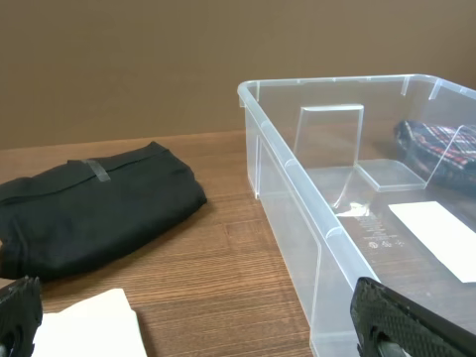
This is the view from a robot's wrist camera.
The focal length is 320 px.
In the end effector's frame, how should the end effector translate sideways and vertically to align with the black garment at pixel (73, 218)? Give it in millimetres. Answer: Left by 134 mm and down by 117 mm
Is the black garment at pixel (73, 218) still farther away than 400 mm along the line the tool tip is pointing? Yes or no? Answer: No
